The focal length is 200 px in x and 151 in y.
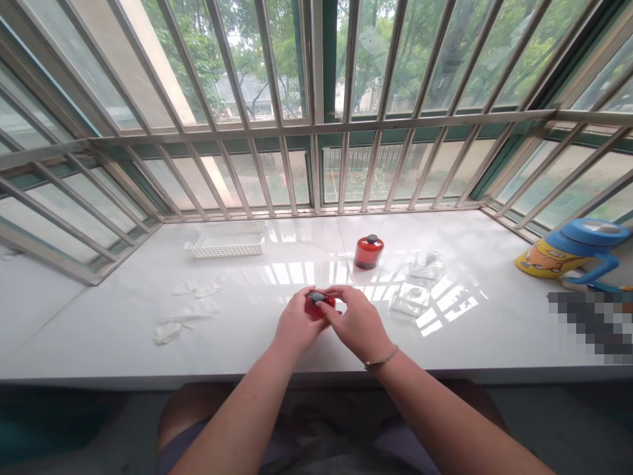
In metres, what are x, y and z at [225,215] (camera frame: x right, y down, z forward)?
(-0.393, -0.126, 0.863)

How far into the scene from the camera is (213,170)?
6.632ft

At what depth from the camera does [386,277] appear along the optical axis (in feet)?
4.55

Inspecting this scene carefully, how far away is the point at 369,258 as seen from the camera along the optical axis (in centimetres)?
59.0

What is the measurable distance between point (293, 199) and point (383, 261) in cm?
82.2

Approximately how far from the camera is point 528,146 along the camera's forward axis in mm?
696

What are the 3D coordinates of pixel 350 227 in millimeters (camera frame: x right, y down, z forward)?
(153, -62, 942)

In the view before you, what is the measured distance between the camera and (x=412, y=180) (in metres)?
6.44

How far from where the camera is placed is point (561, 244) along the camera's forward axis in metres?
0.52

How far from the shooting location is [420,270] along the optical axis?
0.62m

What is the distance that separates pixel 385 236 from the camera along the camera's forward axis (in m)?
1.04

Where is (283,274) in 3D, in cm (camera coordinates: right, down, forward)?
(-21.1, 30.8, 129.4)

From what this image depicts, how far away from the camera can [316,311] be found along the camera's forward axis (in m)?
0.43
